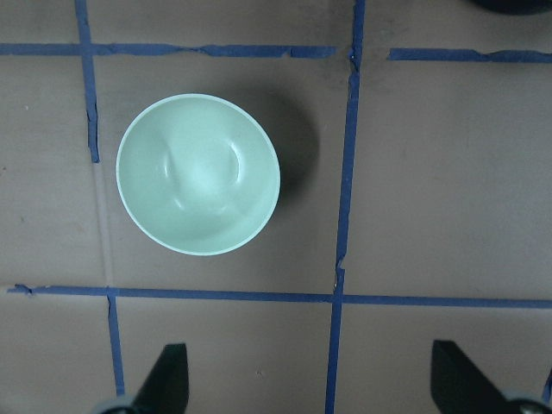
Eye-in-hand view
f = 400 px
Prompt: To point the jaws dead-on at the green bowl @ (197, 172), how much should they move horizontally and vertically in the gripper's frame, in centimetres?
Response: Left 8.9 cm, up 7.0 cm

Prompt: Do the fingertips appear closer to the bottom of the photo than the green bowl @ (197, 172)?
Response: Yes

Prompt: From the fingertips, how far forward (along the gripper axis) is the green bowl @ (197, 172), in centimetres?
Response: Roughly 22.7 cm

